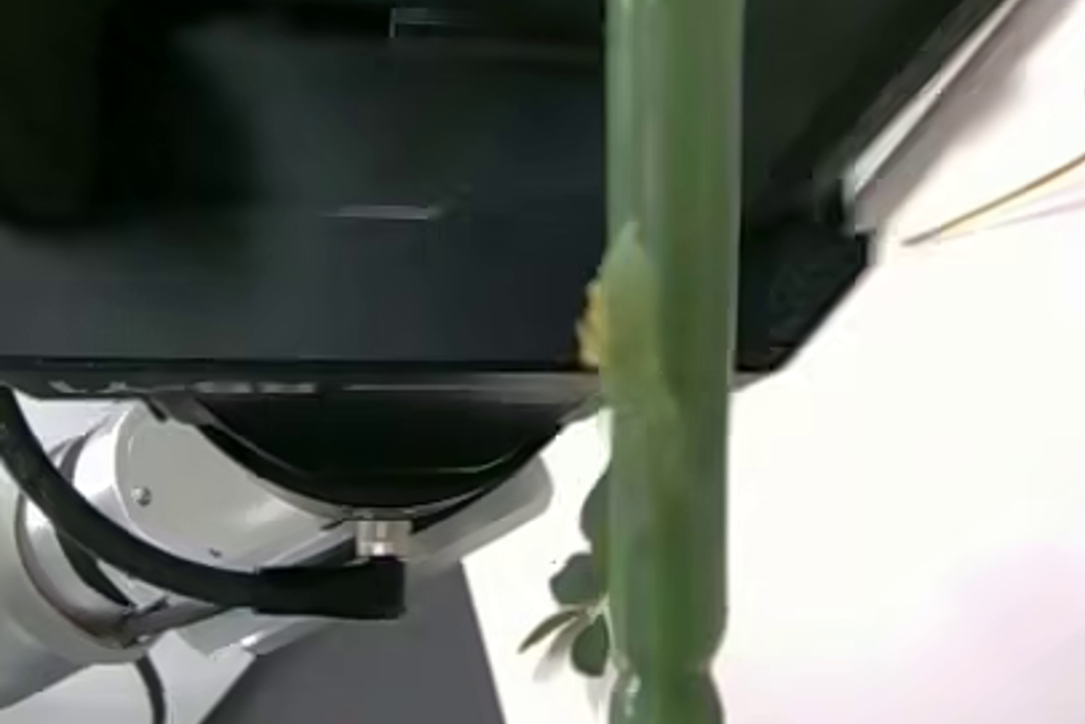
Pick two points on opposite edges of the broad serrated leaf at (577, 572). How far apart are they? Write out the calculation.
Real span ≈ 3.0 cm
Edge pixels: (577, 554), (577, 605)
Span in pixels = 605 - 554 = 51 px
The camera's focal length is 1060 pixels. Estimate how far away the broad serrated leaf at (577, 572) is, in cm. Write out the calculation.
Depth = focal length · real span / span in pixels = 1060 · 3.0 / 51 = 62.4 cm
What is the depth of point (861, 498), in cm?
47.5
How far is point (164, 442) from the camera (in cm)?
31.1
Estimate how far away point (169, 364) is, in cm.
12.1
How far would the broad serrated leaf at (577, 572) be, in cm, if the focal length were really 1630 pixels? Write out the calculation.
Depth = focal length · real span / span in pixels = 1630 · 3.0 / 51 = 95.9 cm
